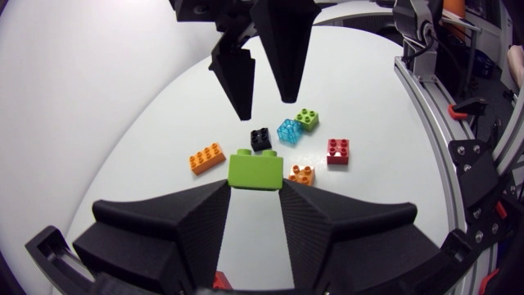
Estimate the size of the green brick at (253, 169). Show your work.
Physical span ≈ 3.2 cm
Endpoints: (228, 169), (282, 169)
Span in the image = 282 - 228 = 54 px
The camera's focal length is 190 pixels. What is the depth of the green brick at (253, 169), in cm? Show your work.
Depth = focal length × physical span / span in the image = 190 × 3.2 / 54 = 11.3 cm
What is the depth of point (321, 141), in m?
0.281
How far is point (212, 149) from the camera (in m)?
0.324
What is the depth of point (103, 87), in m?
0.505
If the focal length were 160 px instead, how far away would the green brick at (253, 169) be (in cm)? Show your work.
Depth = focal length × physical span / span in the image = 160 × 3.2 / 54 = 9.5 cm
